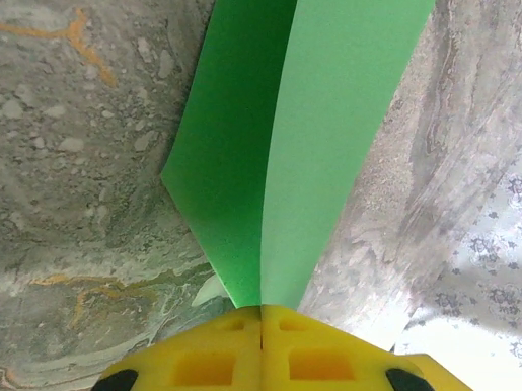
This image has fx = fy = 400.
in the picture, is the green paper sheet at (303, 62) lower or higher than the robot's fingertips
higher

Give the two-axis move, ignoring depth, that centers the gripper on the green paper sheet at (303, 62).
right 9mm and up 58mm

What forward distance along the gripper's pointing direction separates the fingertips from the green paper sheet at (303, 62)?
15mm

